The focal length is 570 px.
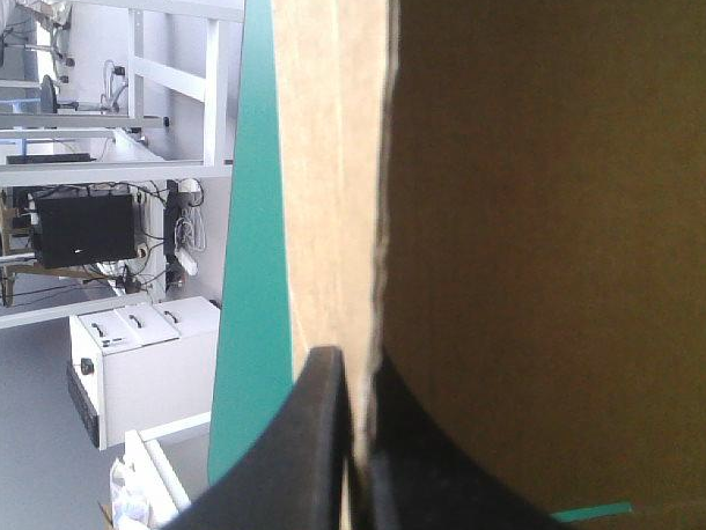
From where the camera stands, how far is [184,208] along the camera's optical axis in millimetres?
3182

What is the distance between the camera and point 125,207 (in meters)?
3.12

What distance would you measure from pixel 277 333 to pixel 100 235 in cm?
286.1

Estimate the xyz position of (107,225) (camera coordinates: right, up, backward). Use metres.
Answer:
(-1.328, 0.217, -3.083)

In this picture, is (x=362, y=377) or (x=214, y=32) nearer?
(x=362, y=377)

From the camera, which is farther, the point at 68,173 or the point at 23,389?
the point at 23,389

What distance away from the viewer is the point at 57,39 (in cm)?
408.7

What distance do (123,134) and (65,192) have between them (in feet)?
1.48

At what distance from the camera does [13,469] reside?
293.4 cm

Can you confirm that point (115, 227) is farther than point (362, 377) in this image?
Yes

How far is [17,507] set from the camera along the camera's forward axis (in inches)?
107.79

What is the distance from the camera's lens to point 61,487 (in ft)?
9.41

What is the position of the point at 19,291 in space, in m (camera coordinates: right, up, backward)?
(-2.113, -0.163, -3.640)

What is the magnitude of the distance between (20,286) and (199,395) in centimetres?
182.6

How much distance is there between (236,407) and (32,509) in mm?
2693

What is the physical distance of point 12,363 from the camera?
3.68m

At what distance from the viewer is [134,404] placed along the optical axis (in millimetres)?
2406

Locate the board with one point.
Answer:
(534, 219)
